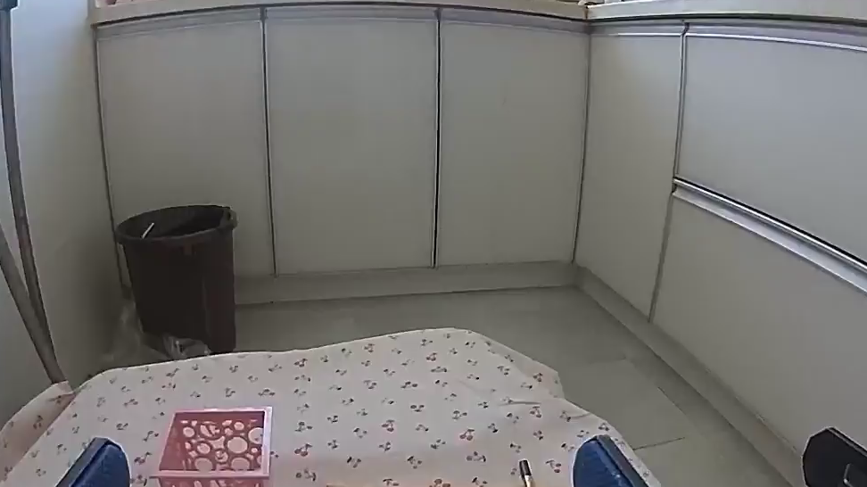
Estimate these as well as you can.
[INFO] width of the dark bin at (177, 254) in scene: 22 cm
